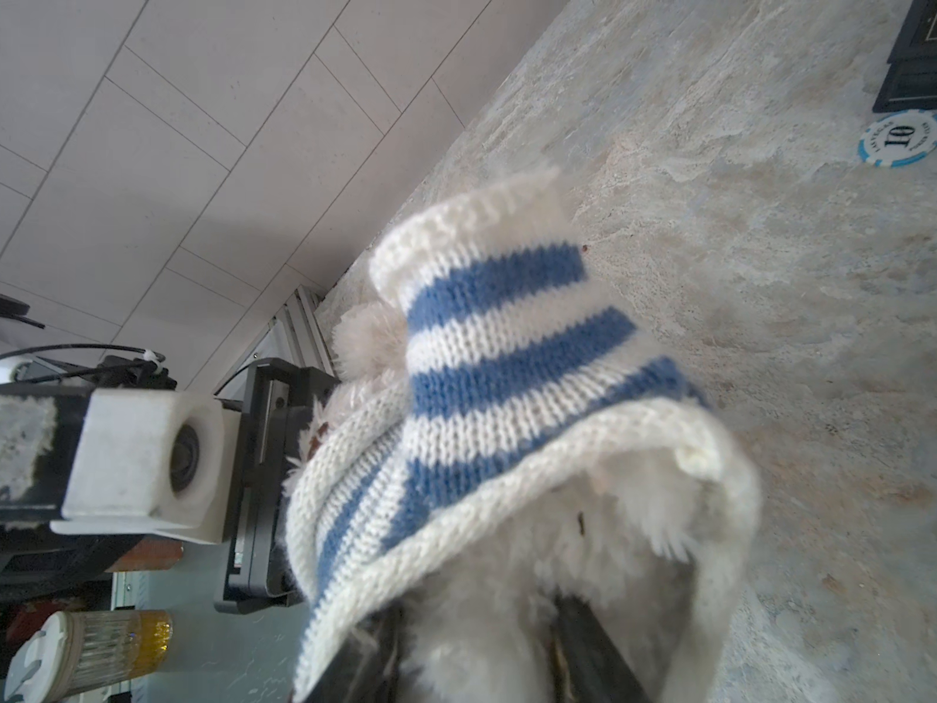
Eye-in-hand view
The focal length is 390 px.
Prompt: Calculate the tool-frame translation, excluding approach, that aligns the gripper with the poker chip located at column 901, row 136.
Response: 29.7 centimeters to the right; 10.4 centimeters up

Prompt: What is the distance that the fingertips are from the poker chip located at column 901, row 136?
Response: approx 39.8 centimeters

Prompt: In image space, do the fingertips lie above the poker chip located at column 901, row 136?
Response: no

